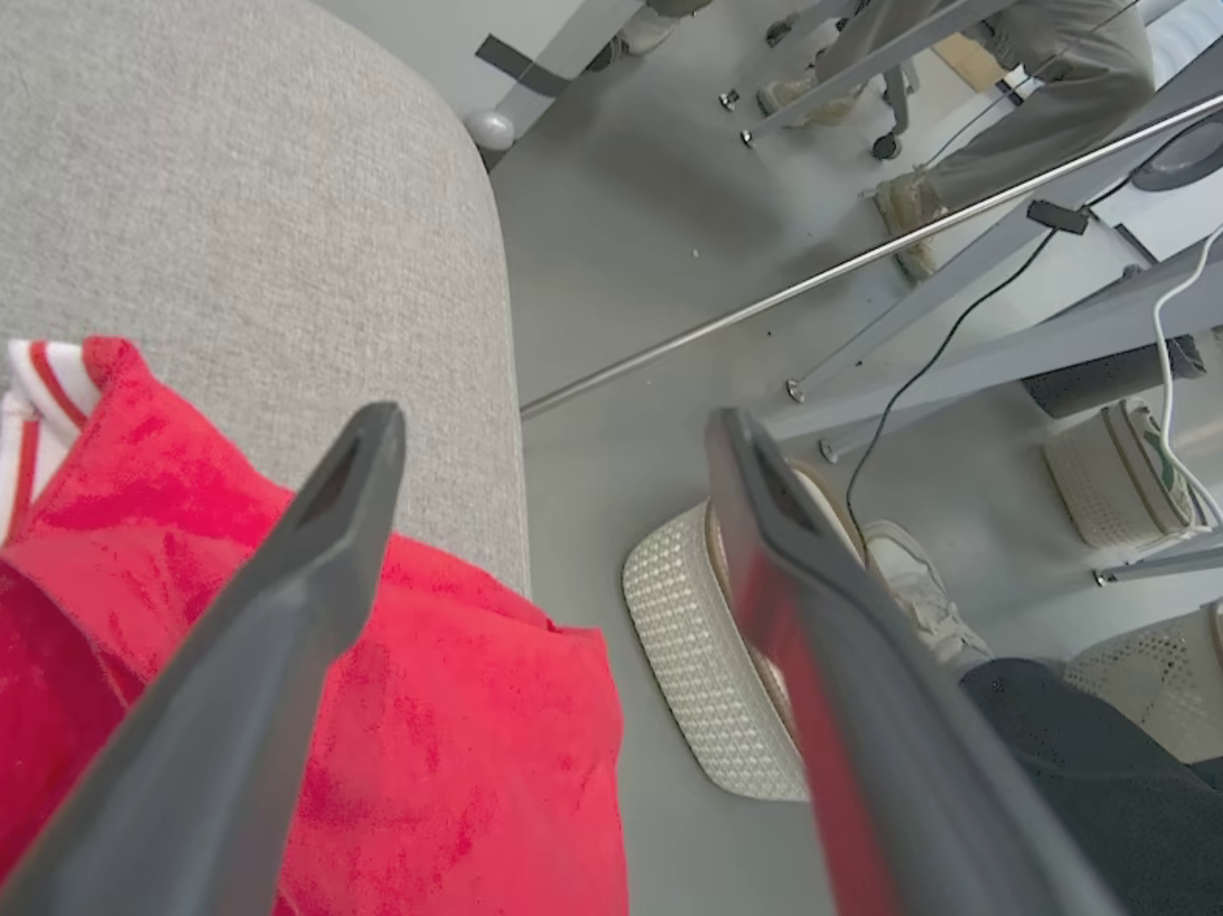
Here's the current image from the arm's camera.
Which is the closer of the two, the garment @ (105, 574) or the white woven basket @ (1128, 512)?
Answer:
the garment
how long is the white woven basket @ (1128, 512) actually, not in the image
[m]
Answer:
0.29 meters
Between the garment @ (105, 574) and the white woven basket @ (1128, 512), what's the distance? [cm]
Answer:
198 centimeters
